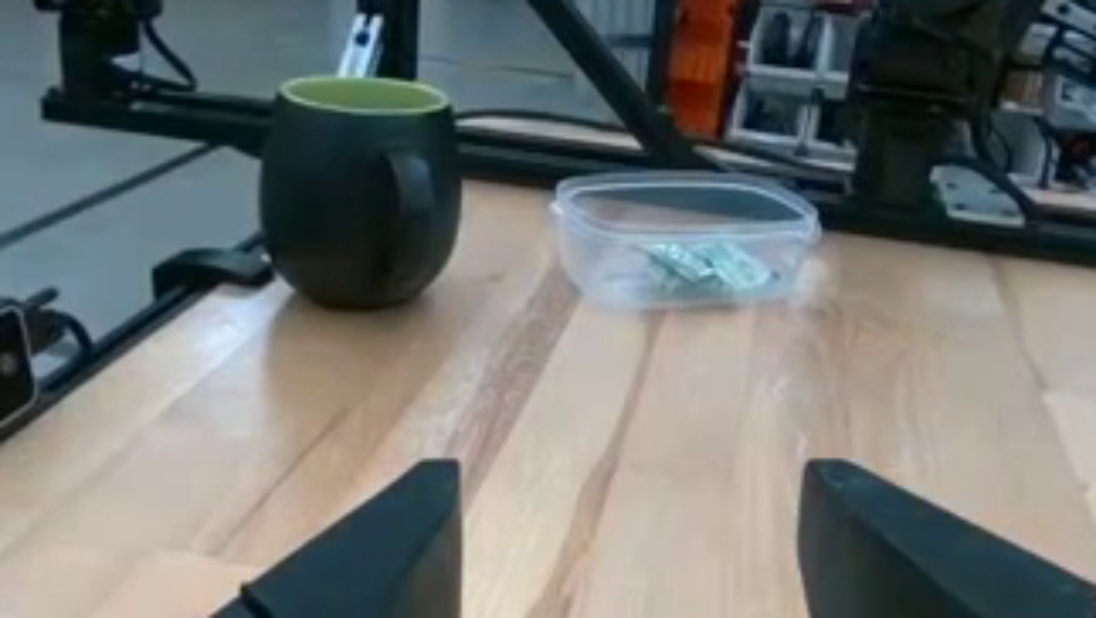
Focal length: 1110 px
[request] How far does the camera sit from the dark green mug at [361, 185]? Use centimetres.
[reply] 51.8 centimetres.
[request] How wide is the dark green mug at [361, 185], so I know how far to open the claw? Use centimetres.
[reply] 9.8 centimetres.
